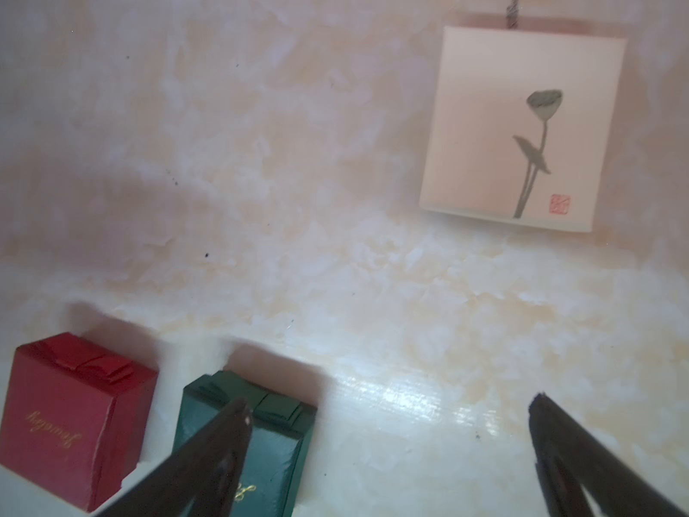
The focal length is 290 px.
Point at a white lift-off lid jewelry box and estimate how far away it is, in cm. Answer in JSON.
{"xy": [520, 129], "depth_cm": 15.2}
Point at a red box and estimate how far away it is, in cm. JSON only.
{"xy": [73, 416], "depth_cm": 19.5}
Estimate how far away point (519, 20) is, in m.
0.180
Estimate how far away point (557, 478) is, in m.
0.085
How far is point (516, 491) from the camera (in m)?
0.193
